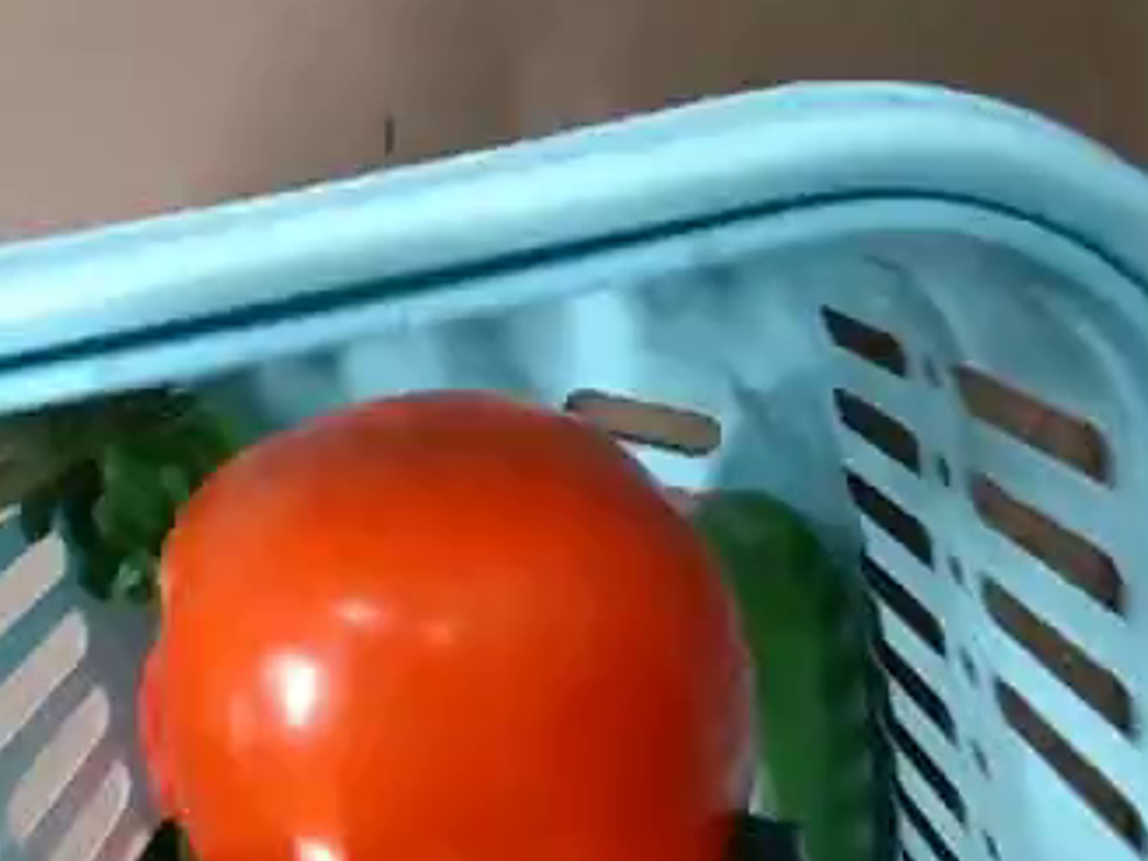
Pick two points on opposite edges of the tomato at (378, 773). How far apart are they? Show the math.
Real size: about 6.5 cm
Endpoints: (152, 773), (747, 773)
Size in pixels = 747 - 152 = 595 px
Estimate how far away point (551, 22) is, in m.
0.265
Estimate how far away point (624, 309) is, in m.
0.278
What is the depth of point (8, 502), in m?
0.232
